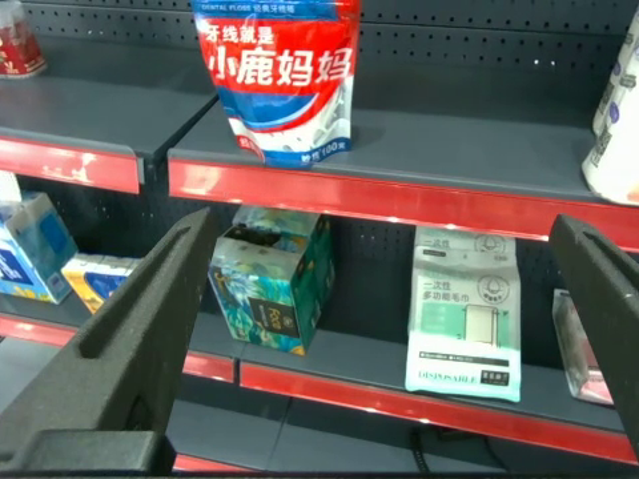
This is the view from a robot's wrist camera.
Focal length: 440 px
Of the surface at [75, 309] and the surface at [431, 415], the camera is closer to the surface at [431, 415].
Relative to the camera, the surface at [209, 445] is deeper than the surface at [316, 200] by forty-seven centimetres.
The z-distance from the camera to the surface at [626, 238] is thirty-seven centimetres.
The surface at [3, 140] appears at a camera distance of forty-eight centimetres.
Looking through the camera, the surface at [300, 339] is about sixty-six centimetres away.
